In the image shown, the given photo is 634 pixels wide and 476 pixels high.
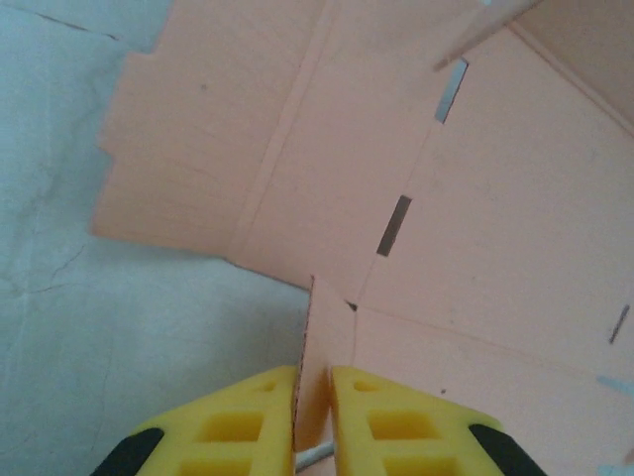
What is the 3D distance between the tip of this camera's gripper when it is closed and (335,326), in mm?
17

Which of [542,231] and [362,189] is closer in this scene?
[362,189]

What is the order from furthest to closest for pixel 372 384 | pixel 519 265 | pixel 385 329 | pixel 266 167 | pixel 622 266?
pixel 622 266, pixel 519 265, pixel 385 329, pixel 266 167, pixel 372 384

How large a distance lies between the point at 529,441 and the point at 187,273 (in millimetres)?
154

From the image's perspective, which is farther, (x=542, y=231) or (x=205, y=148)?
(x=542, y=231)

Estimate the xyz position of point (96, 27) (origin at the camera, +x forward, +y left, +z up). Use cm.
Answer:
(10.4, 5.8, 5.7)

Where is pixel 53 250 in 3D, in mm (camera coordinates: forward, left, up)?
(88, 59, -3)

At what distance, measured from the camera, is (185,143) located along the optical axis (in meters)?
0.09

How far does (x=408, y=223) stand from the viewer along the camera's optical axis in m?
0.13

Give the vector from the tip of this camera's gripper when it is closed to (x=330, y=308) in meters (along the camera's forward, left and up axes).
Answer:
(0.010, -0.004, 0.017)

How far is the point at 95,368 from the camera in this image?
0.288 ft

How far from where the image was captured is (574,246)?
16.3 cm

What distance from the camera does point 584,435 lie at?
0.589ft

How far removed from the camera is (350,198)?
117 mm

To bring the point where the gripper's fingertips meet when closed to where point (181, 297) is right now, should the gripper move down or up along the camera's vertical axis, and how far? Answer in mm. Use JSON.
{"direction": "up", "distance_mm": 20}

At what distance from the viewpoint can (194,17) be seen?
0.277ft

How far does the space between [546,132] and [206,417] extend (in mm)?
155

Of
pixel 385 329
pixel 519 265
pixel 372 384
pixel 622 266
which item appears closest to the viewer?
pixel 372 384

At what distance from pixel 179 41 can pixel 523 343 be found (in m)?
0.17

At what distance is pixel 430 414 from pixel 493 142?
107 mm

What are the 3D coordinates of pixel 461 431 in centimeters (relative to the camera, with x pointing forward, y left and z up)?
(6.1, -2.4, -3.0)

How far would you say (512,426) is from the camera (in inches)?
6.08

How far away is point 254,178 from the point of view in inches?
4.08

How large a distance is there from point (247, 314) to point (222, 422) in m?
0.04

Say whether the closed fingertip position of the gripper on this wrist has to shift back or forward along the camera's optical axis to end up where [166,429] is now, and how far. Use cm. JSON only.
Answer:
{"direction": "back", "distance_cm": 3.0}

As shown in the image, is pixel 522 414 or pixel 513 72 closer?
pixel 513 72
